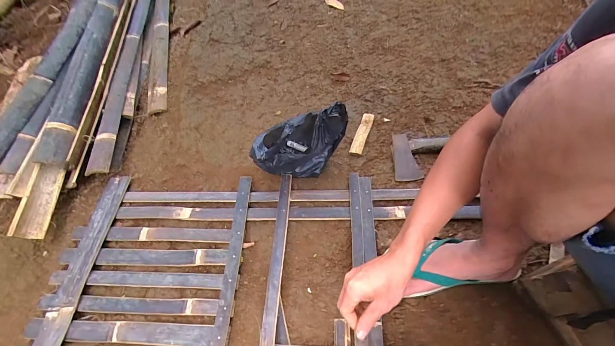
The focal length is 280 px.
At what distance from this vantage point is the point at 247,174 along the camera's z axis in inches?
28.43

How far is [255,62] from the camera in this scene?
0.94 meters

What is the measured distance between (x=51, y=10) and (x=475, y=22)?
1.66 m

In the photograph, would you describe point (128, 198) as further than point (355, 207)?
Yes

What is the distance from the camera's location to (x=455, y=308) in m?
0.53

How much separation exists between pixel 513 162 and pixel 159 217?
67.8 cm

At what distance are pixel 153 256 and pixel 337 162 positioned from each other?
471 mm

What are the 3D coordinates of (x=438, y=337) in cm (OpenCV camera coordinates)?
(23.6, 29.6, 50.3)

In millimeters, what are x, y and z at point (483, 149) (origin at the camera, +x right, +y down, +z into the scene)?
(254, -34, 403)

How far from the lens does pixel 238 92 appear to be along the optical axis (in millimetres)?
868

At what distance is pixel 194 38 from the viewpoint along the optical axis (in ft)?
3.35

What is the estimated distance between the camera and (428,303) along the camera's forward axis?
1.742 ft

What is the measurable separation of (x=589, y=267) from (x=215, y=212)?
65.9cm

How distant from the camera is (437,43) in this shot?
36.44 inches

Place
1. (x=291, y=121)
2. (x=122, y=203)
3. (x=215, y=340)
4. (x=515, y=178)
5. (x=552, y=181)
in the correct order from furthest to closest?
(x=122, y=203)
(x=291, y=121)
(x=215, y=340)
(x=515, y=178)
(x=552, y=181)

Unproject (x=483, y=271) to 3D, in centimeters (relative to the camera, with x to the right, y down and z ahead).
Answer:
(30.1, 16.8, 47.7)

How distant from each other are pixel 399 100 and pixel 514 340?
0.60 m

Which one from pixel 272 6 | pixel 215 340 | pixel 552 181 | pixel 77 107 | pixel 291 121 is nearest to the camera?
pixel 552 181

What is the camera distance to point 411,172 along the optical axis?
67.5 centimetres

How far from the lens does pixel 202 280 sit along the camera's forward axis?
0.57 metres

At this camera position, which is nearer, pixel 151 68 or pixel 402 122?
pixel 402 122

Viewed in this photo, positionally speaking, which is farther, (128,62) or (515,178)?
(128,62)

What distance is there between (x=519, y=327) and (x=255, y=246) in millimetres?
520
